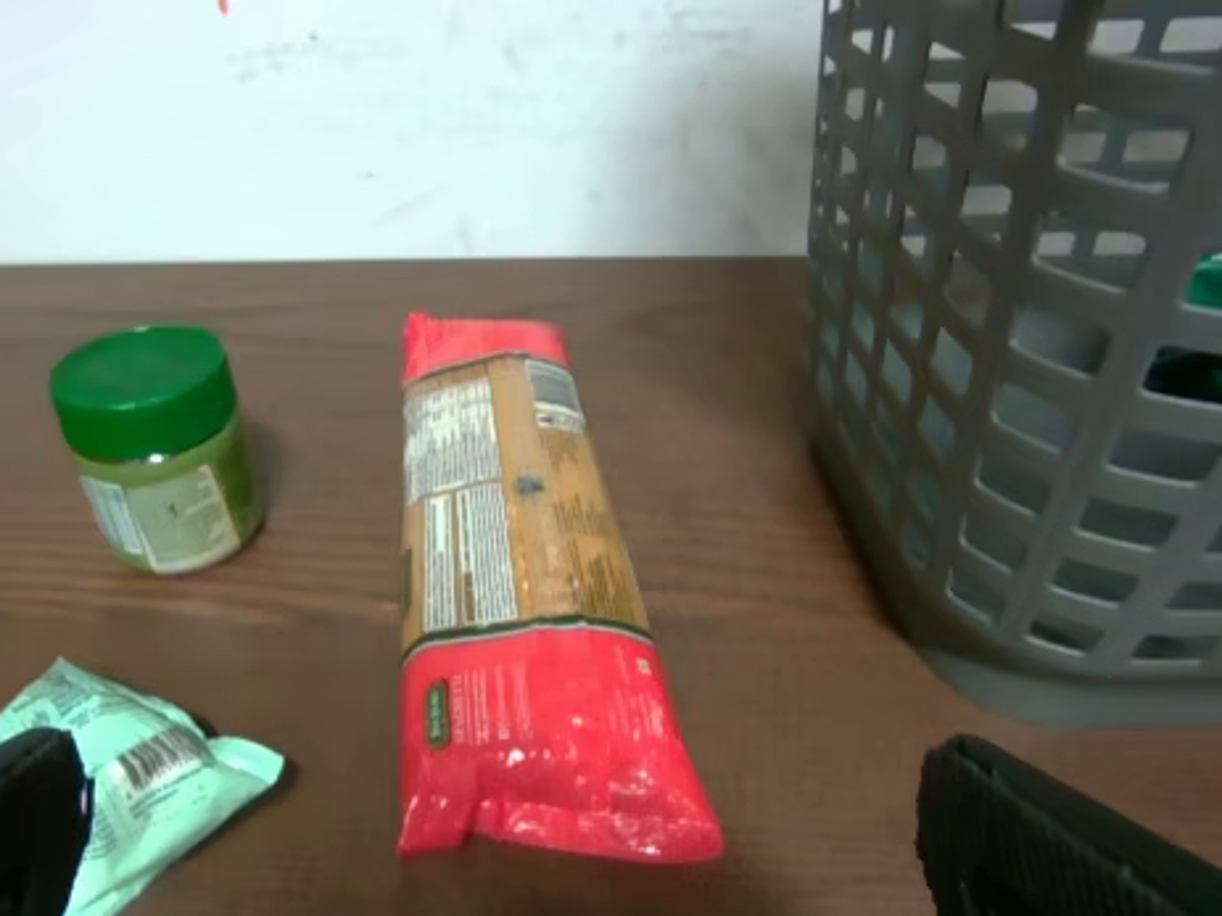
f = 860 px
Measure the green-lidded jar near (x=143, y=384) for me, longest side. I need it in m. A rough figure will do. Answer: I make the green-lidded jar near (x=143, y=384) about 0.10m.
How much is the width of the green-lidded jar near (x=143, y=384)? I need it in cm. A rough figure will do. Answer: 6cm
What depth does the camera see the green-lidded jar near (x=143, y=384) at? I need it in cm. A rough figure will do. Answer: Looks like 32cm.
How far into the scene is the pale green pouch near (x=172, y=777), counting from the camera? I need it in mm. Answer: Roughly 240mm.
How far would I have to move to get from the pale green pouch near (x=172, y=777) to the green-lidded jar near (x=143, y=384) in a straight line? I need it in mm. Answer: Just about 148mm.
